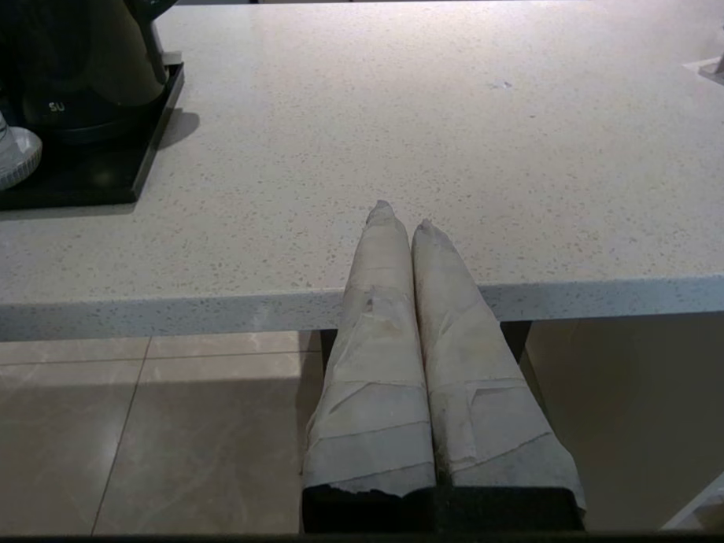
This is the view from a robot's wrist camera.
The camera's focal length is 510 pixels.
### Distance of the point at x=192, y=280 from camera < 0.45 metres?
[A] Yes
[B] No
[A]

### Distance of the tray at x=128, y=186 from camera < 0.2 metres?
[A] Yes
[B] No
[B]

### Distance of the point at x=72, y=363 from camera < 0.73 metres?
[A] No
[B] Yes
[A]

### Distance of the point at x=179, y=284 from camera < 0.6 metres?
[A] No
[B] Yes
[B]

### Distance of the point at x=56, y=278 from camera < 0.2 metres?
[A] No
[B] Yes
[A]

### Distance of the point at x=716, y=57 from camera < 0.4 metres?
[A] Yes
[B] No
[B]

